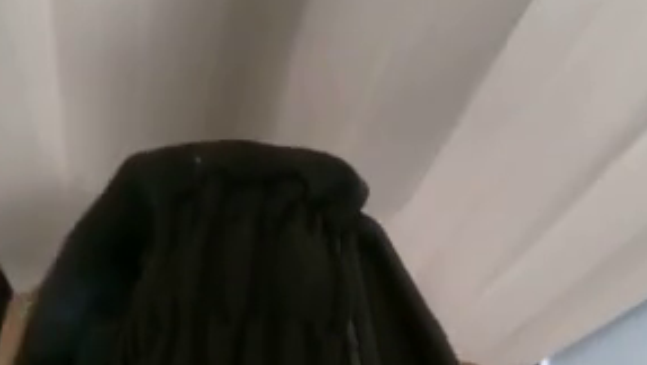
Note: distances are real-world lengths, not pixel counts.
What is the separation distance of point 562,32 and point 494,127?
5.92 inches

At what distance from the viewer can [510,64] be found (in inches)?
28.87

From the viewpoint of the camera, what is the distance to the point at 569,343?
128.5 cm

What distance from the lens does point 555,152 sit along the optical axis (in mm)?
845

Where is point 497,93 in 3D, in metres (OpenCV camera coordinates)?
(0.173, -0.088, 0.771)

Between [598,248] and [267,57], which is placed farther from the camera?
[598,248]

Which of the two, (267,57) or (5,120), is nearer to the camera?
(267,57)

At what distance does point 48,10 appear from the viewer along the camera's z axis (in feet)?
2.644

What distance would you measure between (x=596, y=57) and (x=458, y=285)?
529 mm

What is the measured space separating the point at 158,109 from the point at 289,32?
7.96 inches

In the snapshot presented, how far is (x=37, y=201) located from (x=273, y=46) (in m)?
0.548

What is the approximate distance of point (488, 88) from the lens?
0.766 m

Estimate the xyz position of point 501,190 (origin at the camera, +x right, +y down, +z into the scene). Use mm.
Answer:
(216, 12, 926)

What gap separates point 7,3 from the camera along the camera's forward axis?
30.55 inches

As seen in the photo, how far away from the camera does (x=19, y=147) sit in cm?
97.2

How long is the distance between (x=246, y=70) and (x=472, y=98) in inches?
9.37

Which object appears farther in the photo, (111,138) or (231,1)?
(111,138)

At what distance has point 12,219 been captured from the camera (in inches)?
42.80

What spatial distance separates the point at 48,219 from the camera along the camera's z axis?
115.8cm

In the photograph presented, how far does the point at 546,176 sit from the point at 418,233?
215mm

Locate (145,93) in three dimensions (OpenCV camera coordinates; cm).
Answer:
(-19.6, -9.7, 79.9)
